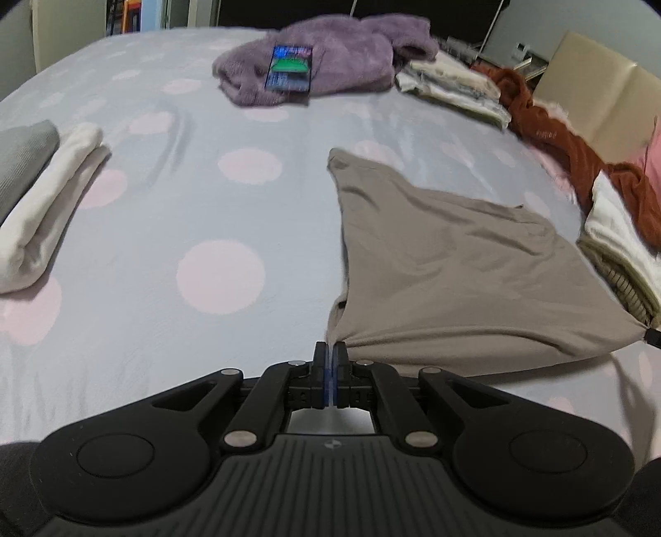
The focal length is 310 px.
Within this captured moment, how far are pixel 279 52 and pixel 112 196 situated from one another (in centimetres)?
41.5

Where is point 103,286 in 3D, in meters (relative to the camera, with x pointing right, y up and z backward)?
(-0.188, -0.010, -0.200)

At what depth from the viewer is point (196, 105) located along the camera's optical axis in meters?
0.390

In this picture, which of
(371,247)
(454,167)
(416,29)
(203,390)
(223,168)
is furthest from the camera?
(416,29)

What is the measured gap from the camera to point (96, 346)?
6.77 inches

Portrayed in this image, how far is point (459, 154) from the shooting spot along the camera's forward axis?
0.492m

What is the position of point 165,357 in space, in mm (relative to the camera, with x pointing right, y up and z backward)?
(-117, -58, -186)

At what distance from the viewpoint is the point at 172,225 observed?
0.252 metres

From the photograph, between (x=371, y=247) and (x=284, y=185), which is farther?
(x=284, y=185)

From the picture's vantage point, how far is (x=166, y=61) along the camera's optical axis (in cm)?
50.0

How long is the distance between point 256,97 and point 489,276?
0.411 m

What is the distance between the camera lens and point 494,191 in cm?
44.6

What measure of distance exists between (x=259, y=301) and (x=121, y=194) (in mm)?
196

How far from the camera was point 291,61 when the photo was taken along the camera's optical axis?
0.455 metres

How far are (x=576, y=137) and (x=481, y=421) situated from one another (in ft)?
2.860

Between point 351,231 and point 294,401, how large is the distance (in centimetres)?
19.5

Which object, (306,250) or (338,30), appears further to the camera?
(338,30)

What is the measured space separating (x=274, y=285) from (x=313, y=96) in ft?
1.345

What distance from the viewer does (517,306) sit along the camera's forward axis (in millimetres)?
229

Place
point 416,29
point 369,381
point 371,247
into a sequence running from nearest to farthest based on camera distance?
1. point 369,381
2. point 371,247
3. point 416,29

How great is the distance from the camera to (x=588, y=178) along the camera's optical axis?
1.755ft

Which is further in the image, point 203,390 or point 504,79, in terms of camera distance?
point 504,79

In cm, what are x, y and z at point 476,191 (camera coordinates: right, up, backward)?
(22.0, 12.8, -42.5)
